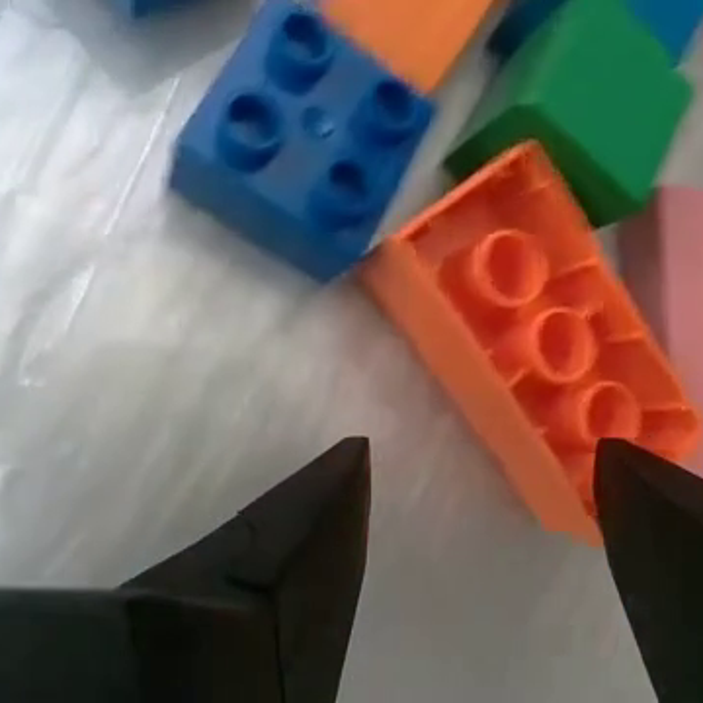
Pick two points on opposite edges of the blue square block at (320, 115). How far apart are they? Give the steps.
Real size ≈ 3.6 cm
Edges: (245, 235), (362, 50)
Size in pixels = √((362 − 245)² + (235 − 50)²) = 219 px
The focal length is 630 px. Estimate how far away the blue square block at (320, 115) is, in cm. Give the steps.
Distance = focal length × real size ÷ size in pixels = 630 × 3.6 ÷ 219 = 10.4 cm
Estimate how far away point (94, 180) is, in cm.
10.2
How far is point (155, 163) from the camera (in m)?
0.106
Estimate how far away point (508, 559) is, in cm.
12.8
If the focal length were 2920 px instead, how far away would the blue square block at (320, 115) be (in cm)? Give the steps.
Distance = focal length × real size ÷ size in pixels = 2920 × 3.6 ÷ 219 = 48.0 cm
